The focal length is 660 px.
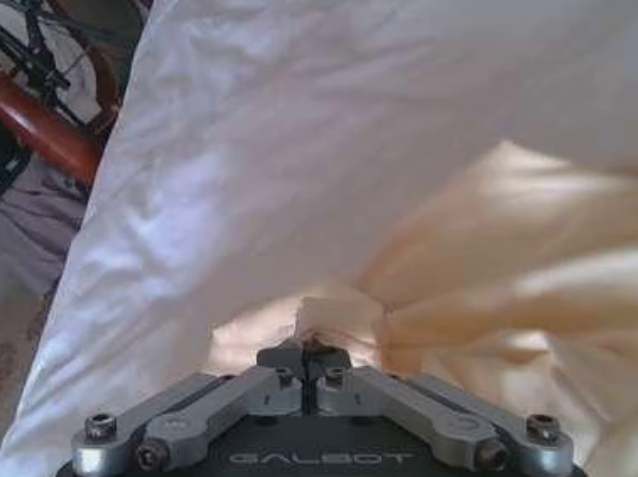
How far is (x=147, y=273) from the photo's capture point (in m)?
0.669

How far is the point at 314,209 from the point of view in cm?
53.0

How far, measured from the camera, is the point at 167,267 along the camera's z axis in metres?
0.654

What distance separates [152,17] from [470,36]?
3.651ft

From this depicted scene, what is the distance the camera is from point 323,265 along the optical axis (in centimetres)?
48.3

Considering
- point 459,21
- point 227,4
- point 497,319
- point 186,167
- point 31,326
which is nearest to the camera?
point 497,319

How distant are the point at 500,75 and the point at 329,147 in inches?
6.03

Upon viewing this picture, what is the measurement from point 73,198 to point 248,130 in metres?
2.296

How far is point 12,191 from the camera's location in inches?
104.21

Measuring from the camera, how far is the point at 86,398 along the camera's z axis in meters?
0.578

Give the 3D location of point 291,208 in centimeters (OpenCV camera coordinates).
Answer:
(-2.4, -2.6, 55.2)

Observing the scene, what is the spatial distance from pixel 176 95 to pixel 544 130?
2.227ft

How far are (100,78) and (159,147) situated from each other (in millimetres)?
2357

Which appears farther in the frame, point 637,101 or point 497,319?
point 637,101

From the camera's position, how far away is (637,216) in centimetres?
28.4

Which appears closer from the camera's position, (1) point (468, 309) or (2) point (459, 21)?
(1) point (468, 309)

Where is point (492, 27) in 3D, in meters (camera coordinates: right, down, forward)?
(0.132, -0.163, 0.512)

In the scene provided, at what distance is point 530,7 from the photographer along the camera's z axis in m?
0.490

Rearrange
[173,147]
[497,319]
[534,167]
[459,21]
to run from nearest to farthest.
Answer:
1. [497,319]
2. [534,167]
3. [459,21]
4. [173,147]

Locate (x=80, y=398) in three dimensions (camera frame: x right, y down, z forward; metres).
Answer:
(-0.215, 0.145, 0.587)

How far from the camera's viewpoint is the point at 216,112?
76.8cm

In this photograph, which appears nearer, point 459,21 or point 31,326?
point 459,21

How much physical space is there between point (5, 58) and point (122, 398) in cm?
192.2
